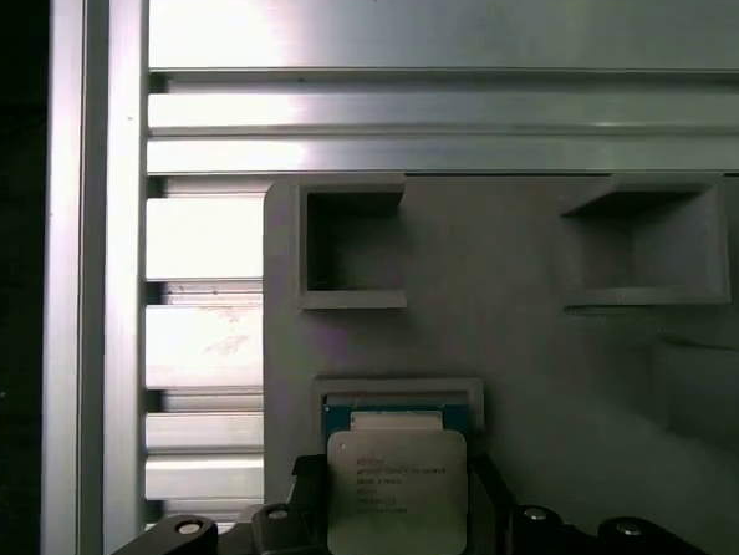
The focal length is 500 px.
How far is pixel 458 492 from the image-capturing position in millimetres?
147

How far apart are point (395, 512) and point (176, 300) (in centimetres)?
10.8

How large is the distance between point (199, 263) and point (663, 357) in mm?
172

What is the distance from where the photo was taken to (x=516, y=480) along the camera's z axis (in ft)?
0.575

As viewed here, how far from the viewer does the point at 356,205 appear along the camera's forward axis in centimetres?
15.9

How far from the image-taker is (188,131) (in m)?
0.187

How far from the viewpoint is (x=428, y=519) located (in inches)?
5.76

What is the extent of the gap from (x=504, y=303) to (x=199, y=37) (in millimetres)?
152

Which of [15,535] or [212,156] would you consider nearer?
[212,156]

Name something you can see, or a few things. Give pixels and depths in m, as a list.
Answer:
- grey fixture (516,351): 0.178 m
- cpu (395,492): 0.146 m

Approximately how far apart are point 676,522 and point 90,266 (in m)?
0.234

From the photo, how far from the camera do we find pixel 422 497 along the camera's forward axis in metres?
0.146

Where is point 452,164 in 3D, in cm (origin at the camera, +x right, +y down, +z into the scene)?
(3.1, -4.3, 18.7)

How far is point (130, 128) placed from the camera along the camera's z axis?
0.184 meters

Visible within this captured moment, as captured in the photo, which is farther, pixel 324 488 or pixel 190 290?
pixel 190 290

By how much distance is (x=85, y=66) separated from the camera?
18.4cm

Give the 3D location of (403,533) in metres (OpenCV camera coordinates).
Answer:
(0.010, 0.076, 0.146)

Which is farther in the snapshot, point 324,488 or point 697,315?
point 697,315
